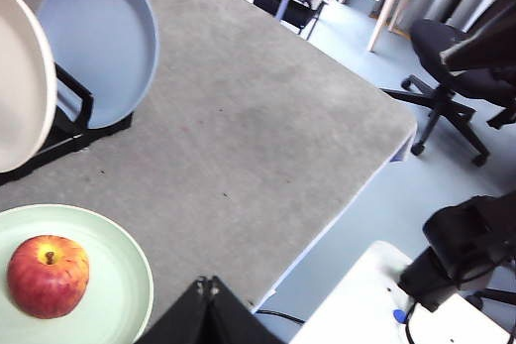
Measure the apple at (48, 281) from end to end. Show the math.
True span ≈ 8.0 cm
Edge pixels: (48, 235), (48, 318)
Span in the image = 318 - 235 = 83 px
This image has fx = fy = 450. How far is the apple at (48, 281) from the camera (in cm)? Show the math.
Depth = focal length · true span / span in the image = 450 · 8.0 / 83 = 43.4 cm
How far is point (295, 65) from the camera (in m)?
0.877
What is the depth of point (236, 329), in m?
0.097
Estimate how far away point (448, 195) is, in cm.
205.7
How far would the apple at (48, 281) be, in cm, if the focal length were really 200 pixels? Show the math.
Depth = focal length · true span / span in the image = 200 · 8.0 / 83 = 19.3 cm
